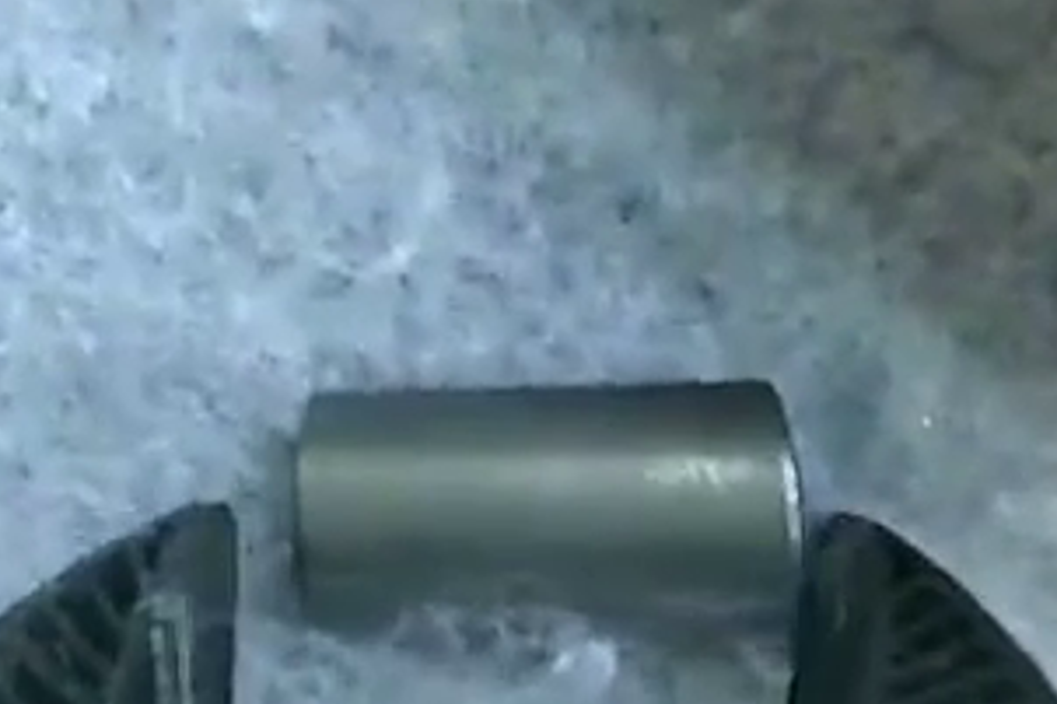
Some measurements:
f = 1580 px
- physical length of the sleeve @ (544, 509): 1.4 in
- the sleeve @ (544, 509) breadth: 0.6 in
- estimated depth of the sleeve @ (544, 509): 4.4 in
